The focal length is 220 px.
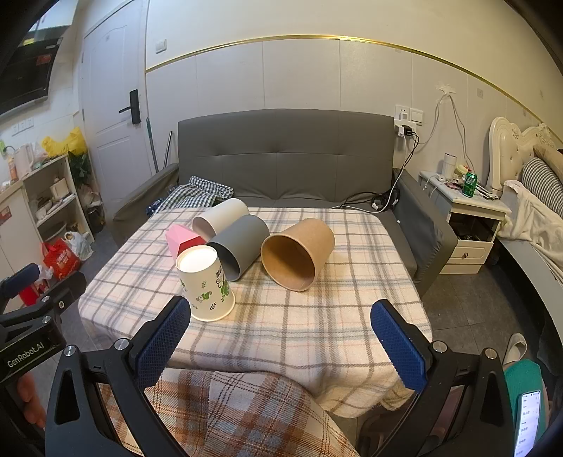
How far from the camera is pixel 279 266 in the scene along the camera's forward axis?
0.333m

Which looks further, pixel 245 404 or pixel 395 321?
pixel 245 404

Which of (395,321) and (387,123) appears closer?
(395,321)

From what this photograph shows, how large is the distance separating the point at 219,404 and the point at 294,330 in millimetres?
130

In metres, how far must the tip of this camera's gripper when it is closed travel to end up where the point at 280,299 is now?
0.170

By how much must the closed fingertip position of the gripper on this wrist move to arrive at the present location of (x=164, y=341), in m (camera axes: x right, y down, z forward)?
(-0.051, 0.008, -0.055)

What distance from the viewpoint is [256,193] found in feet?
3.578

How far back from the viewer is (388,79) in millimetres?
793

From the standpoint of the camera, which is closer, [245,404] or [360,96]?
[245,404]

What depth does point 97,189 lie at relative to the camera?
1.464 metres

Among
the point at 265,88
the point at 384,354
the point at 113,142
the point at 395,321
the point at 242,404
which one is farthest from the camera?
the point at 113,142

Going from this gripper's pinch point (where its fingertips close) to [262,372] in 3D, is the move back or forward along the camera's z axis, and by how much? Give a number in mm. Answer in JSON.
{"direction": "forward", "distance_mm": 69}

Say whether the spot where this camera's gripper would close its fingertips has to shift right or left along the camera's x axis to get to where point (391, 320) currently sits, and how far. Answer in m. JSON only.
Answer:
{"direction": "right", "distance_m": 0.049}

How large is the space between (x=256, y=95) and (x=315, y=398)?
3.973 ft

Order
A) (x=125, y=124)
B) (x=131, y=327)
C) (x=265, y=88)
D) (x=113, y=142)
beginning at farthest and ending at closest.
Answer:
(x=113, y=142) → (x=125, y=124) → (x=265, y=88) → (x=131, y=327)

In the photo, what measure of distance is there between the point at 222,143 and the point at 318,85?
58.1 centimetres

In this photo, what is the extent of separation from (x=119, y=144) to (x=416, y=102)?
1.995m

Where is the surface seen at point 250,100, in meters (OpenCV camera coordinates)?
(-0.164, -0.719, 0.978)

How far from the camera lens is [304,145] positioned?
959 millimetres

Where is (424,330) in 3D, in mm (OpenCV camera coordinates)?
(192, 126, 223)

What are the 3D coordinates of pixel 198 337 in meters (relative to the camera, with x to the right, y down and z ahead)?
(-0.102, 0.126, 0.234)

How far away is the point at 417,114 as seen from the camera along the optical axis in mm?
852

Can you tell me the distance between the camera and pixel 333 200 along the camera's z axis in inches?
40.79

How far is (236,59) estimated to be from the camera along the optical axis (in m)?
0.851

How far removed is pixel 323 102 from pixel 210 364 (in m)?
1.135

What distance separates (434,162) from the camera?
977mm

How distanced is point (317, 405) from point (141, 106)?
1660mm
